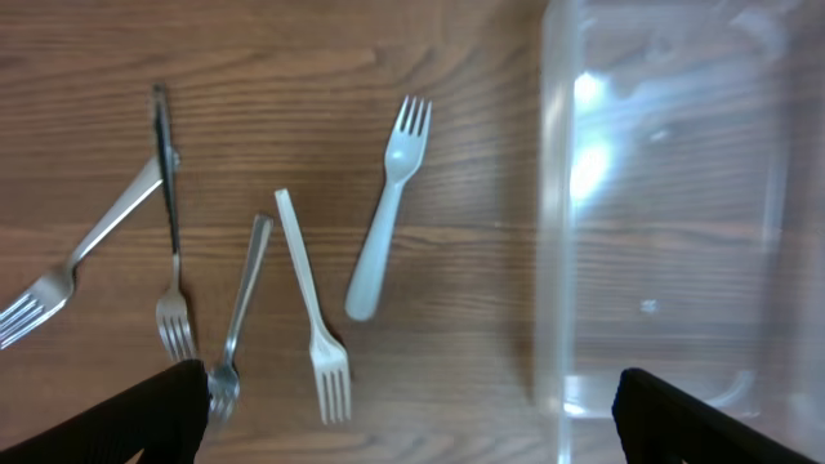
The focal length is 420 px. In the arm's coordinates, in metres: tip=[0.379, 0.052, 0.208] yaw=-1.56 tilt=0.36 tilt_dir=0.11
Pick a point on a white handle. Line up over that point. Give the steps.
White handle: at (368, 276)
Where the gripper would land: (423, 253)
Error right in the picture ≈ -0.040 m
Error up in the picture ≈ -0.018 m
Picture right, in the arm's axes = (cos(yaw), sin(yaw)) = (cos(-1.56), sin(-1.56)) = (0.011, -1.000)
Picture up, in the arm's axes = (-sin(yaw), cos(yaw)) = (1.000, 0.011)
Move = error right * picture right + error up * picture up = -0.040 * (0.011, -1.000) + (-0.018) * (1.000, 0.011) = (-0.018, 0.040) m
Target = tip + move = (0.379, 0.052) + (-0.018, 0.040) = (0.361, 0.092) m
Distance to move = sqrt((-0.018)^2 + 0.040^2) = 0.044 m
Already lined up (within 0.02 m)? 0.044 >= 0.02, so no
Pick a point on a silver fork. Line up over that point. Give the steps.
Silver fork: at (224, 380)
Where the gripper would land: (423, 253)
Error right in the picture ≈ -0.151 m
Error up in the picture ≈ -0.101 m
Picture right, in the arm's axes = (cos(yaw), sin(yaw)) = (cos(-1.56), sin(-1.56)) = (0.011, -1.000)
Picture up, in the arm's axes = (-sin(yaw), cos(yaw)) = (1.000, 0.011)
Move = error right * picture right + error up * picture up = -0.151 * (0.011, -1.000) + (-0.101) * (1.000, 0.011) = (-0.103, 0.150) m
Target = tip + move = (0.379, 0.052) + (-0.103, 0.150) = (0.276, 0.202) m
Distance to move = sqrt((-0.103)^2 + 0.150^2) = 0.182 m
Already lined up (within 0.02 m)? 0.182 >= 0.02, so no
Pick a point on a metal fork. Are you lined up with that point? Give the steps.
Metal fork: at (44, 298)
Where the gripper would land: (423, 253)
Error right in the picture ≈ -0.289 m
Error up in the picture ≈ -0.040 m
Picture right, in the arm's axes = (cos(yaw), sin(yaw)) = (cos(-1.56), sin(-1.56)) = (0.011, -1.000)
Picture up, in the arm's axes = (-sin(yaw), cos(yaw)) = (1.000, 0.011)
Move = error right * picture right + error up * picture up = -0.289 * (0.011, -1.000) + (-0.040) * (1.000, 0.011) = (-0.043, 0.289) m
Target = tip + move = (0.379, 0.052) + (-0.043, 0.289) = (0.336, 0.341) m
Distance to move = sqrt((-0.043)^2 + 0.289^2) = 0.292 m
Lined up (within 0.02 m)? 0.292 >= 0.02, so no
